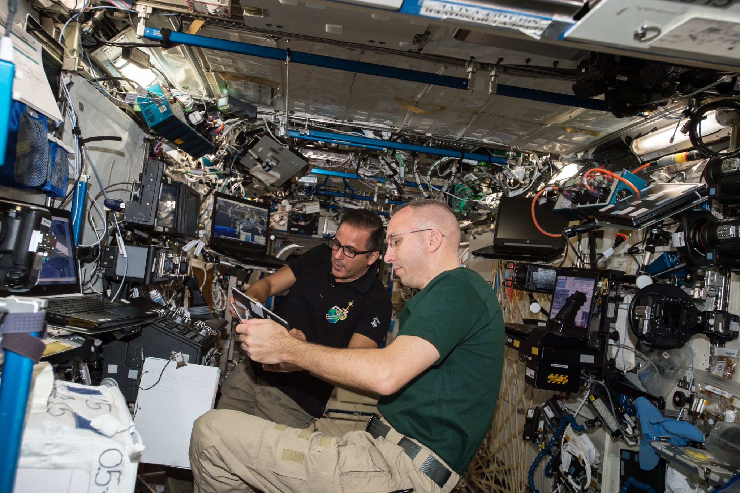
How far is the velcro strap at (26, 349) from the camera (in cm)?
100.2
